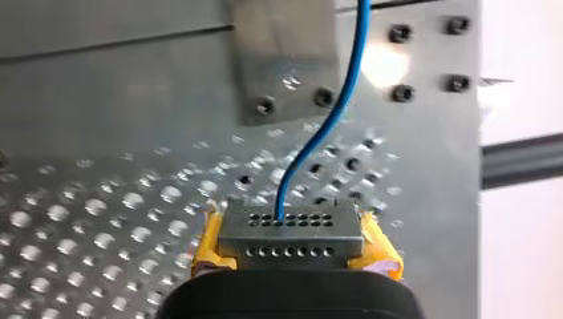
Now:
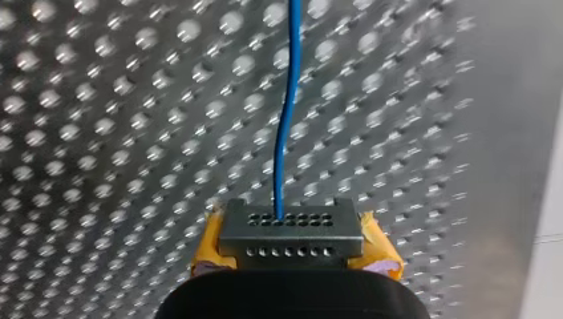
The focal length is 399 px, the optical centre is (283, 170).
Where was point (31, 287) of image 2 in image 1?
out of view
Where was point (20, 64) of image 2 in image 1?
out of view
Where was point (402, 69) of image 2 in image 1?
out of view
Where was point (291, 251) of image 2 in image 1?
moved
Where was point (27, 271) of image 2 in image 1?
out of view
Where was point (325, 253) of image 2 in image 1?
moved
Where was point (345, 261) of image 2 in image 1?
moved
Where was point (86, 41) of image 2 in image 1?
out of view
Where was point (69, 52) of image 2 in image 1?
out of view
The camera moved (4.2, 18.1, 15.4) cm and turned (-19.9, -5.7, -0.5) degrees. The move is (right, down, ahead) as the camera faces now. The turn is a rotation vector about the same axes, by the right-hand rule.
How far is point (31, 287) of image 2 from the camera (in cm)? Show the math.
Match in image 1: out of view, so can't triangulate
Depth by eye ≈ 28.3 cm
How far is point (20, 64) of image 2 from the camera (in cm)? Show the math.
Match in image 1: out of view, so can't triangulate
Depth by eye ≈ 19.2 cm
